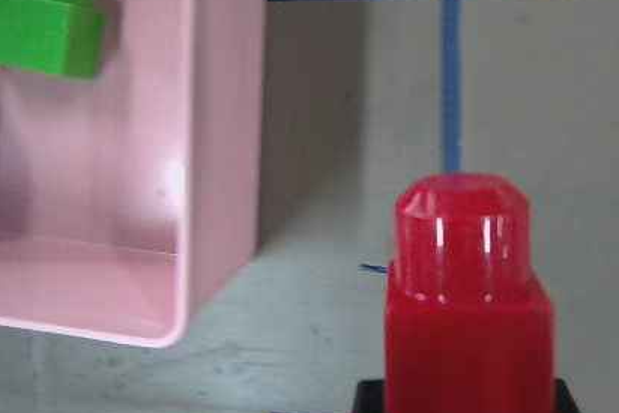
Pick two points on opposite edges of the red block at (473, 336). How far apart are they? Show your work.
Actual size ≈ 3.2 cm
Opposite edges: (386, 336), (553, 336)
Size in the image = 553 - 386 = 167 px
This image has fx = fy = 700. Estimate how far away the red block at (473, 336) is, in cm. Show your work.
Depth = focal length * actual size / size in the image = 700 * 3.2 / 167 = 13.4 cm
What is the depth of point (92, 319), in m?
0.305
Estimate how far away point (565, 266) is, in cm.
36.3
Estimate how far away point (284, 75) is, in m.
0.375
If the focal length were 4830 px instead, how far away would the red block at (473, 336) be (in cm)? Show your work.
Depth = focal length * actual size / size in the image = 4830 * 3.2 / 167 = 92.6 cm
